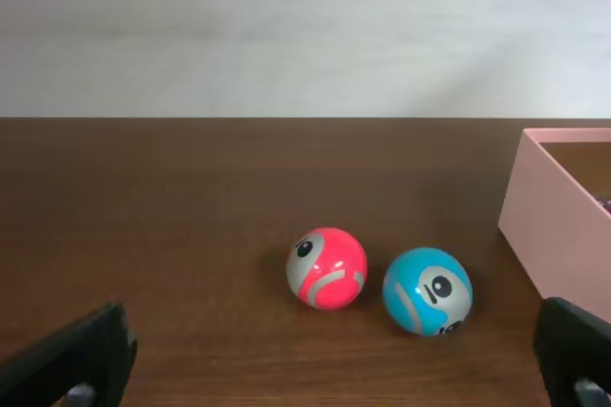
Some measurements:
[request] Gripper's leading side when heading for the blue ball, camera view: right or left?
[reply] Right.
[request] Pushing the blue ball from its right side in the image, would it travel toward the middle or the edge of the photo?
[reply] The middle.
